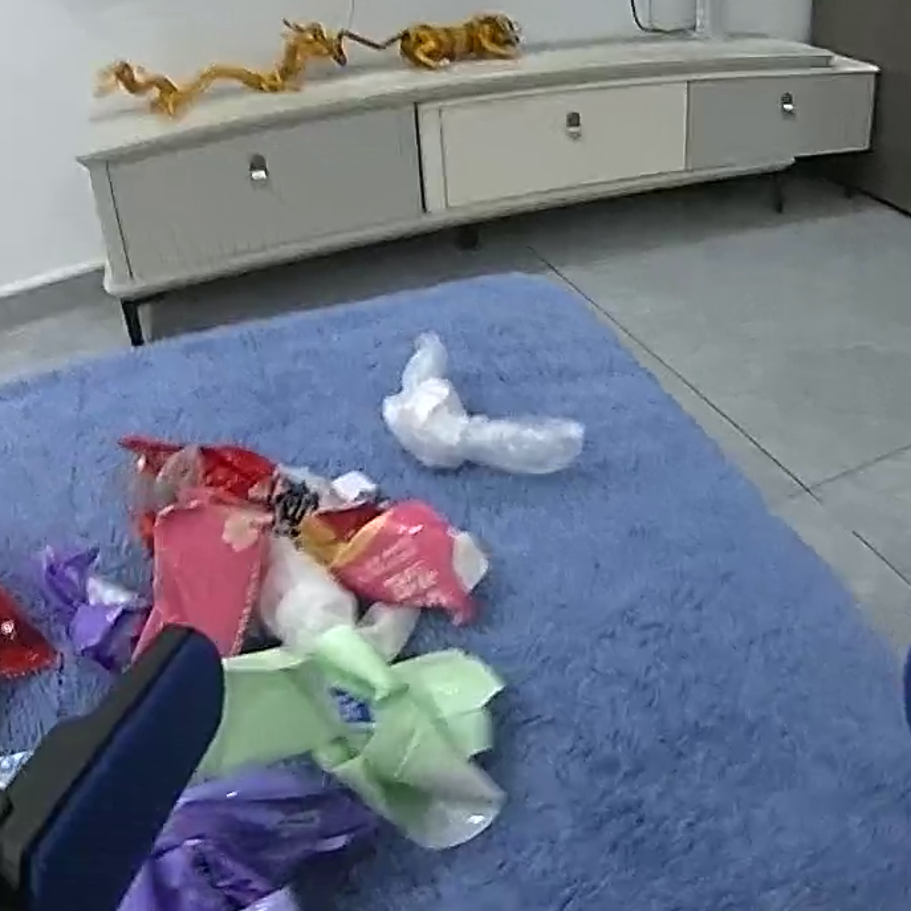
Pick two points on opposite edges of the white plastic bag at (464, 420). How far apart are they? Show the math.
Actual size ≈ 7.8 cm
Edge pixels: (400, 381), (549, 473)
Size in the image = √((549 − 400)² + (473 − 381)²) = 175 px
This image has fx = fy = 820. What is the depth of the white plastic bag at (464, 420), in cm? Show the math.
Depth = focal length × actual size / size in the image = 820 × 7.8 / 175 = 36.5 cm
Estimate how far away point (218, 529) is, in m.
0.239
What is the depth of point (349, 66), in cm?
153.8
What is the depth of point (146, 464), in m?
0.293
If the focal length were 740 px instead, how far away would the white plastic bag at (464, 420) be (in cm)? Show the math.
Depth = focal length × actual size / size in the image = 740 × 7.8 / 175 = 33.0 cm
